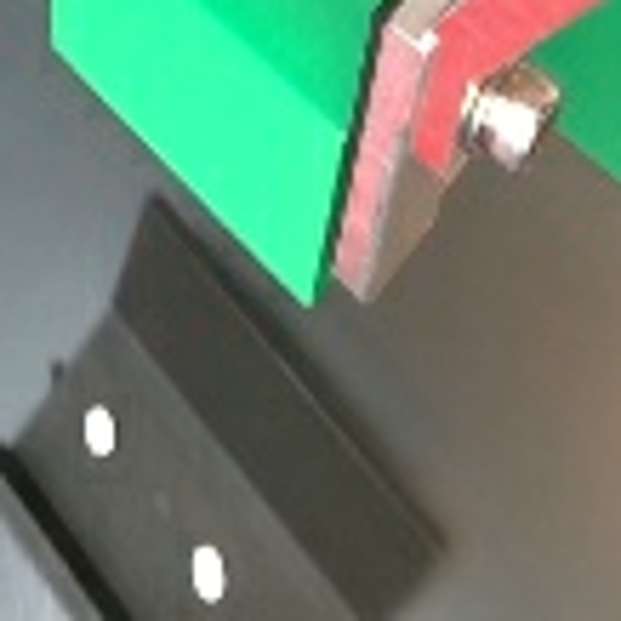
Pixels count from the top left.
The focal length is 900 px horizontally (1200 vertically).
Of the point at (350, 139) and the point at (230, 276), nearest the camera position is the point at (350, 139).
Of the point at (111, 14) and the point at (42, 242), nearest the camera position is the point at (111, 14).
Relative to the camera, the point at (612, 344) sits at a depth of 31.3 centimeters.
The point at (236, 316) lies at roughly 27.7 centimeters from the camera.
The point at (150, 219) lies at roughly 28.3 centimeters from the camera.
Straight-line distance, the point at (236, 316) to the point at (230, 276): 4.2 centimeters.
